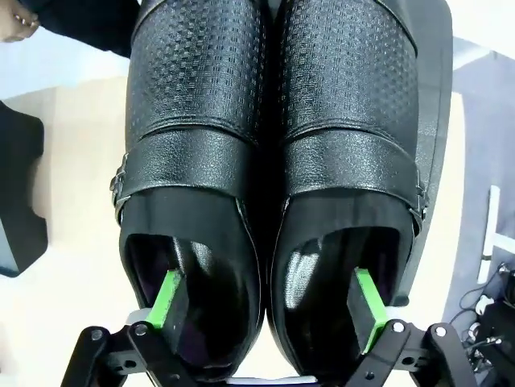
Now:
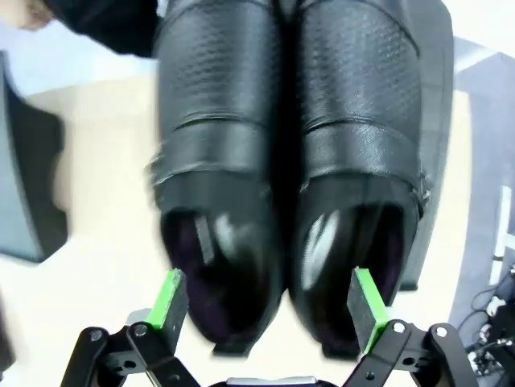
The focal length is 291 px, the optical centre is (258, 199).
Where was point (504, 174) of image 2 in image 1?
[493, 174]
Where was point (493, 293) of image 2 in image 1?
[481, 292]
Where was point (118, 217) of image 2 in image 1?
[99, 225]
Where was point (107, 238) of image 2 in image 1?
[88, 246]
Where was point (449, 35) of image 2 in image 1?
[449, 34]
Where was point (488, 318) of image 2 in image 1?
[477, 316]
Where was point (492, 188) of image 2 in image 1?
[480, 188]
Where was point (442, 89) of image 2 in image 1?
[439, 91]
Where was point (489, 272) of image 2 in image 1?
[478, 271]
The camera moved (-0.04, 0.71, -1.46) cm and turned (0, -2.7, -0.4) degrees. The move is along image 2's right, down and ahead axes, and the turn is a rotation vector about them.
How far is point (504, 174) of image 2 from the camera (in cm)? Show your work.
Same point in image 1: (493, 174)
Lens distortion: too large to triangulate
Depth by eye ≈ 105.5 cm
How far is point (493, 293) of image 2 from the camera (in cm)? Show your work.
Same point in image 1: (481, 292)
Lens distortion: too large to triangulate
Depth by eye ≈ 111.9 cm
